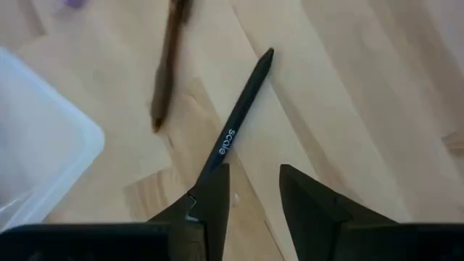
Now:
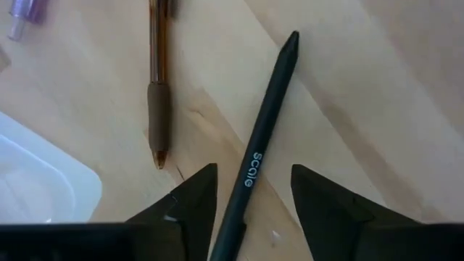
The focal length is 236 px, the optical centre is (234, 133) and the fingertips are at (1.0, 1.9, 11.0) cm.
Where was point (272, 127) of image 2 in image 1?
[245, 113]
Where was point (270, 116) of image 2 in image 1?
[245, 105]
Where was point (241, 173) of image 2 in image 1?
[218, 144]
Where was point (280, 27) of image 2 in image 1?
[260, 41]
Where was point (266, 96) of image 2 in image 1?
[244, 90]
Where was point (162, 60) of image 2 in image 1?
[171, 52]
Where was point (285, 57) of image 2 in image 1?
[261, 65]
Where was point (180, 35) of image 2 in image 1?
[187, 37]
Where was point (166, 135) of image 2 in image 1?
[165, 107]
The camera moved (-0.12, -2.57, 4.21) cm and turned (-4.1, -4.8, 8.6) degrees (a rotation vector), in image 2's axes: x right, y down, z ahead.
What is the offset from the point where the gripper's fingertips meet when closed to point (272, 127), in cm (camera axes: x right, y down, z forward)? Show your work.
Match in image 1: (245, 113)
Lens distortion: small
With the camera's turn undone = (245, 113) rotated by (4.1, 4.8, -8.6) degrees = (261, 93)
Shift in y = 93 - 127 = -34 px
Pixels from centre = 93 - 133 = -40 px
Depth = (focal length * move down - pixels from centre * move ahead) / shift = (236 * (-2.57) - (-40) * 4.21) / (-34) = (-606.52 - (-168.4)) / (-34) = -438.12 / (-34) = 12.9 cm
Right of the camera = (x - centre x) * depth / focal length = (272 - 234) * 12.9 / 236 = 2.1 cm
Down from the camera = (y - centre y) * depth / focal length = (127 - 133) * 12.9 / 236 = -0.3 cm
Offset = (right, down, depth) - fingertips = (2.1, -0.3, 12.9) - (1.0, 1.9, 11.0) = (1.1, -2.2, 1.9) cm
If I closed now, would that point be between the fingertips? no
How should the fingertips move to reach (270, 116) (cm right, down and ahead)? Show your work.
Match in image 1: (245, 105)
Lens distortion: small
With the camera's turn undone = (245, 105) rotated by (4.1, 4.8, -8.6) degrees = (259, 85)
Shift in y = 85 - 116 = -31 px
Pixels from centre = 85 - 133 = -48 px
Depth = (focal length * move down - pixels from centre * move ahead) / shift = (236 * (-2.57) - (-48) * 4.21) / (-31) = (-606.52 - (-202.08)) / (-31) = -404.44 / (-31) = 13.0 cm
Right of the camera = (x - centre x) * depth / focal length = (270 - 234) * 13.0 / 236 = 2.0 cm
Down from the camera = (y - centre y) * depth / focal length = (116 - 133) * 13.0 / 236 = -0.9 cm
Offset = (right, down, depth) - fingertips = (2.0, -0.9, 13.0) - (1.0, 1.9, 11.0) = (1.0, -2.8, 2.0) cm
If I closed now, would that point be between the fingertips? no
